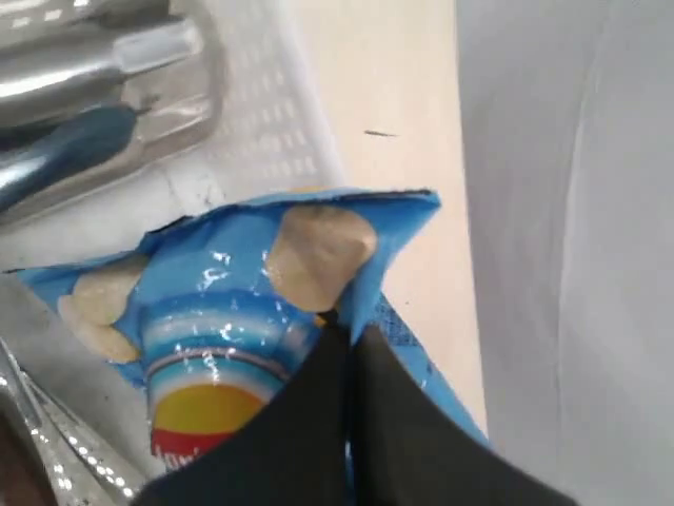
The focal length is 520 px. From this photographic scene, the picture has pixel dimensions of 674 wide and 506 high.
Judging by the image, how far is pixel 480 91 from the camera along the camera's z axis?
651 mm

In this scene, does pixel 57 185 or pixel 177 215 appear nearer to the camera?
pixel 57 185

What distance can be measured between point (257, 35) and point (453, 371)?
25.7cm

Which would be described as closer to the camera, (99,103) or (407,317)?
(99,103)

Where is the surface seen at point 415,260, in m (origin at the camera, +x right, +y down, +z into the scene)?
(0.049, 0.017, 0.317)

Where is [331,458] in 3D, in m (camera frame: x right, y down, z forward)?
(-0.001, 0.028, 0.065)

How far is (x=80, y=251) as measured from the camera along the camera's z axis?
209 millimetres

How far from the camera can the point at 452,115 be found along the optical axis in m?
0.324

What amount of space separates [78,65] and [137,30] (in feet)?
0.064

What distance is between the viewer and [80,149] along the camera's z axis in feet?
0.505

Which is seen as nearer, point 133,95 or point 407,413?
point 407,413

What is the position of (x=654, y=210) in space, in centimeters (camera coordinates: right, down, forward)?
(30.5, -2.2, 50.2)

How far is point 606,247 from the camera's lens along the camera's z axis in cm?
53.8

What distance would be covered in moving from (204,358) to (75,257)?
0.116 metres

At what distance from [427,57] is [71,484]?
0.911ft

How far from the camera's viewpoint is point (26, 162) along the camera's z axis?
0.147 metres

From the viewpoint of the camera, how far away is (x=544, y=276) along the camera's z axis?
60.0 cm

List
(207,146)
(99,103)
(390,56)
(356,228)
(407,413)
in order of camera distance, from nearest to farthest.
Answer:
(407,413), (356,228), (99,103), (207,146), (390,56)

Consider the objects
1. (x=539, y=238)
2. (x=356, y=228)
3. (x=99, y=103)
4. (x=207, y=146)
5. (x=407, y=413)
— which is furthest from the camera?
(x=539, y=238)

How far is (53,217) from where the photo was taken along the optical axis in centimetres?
20.2

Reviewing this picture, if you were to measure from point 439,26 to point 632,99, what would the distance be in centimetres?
29.5

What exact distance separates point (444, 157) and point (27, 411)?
25.1 centimetres

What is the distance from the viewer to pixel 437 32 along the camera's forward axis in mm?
309
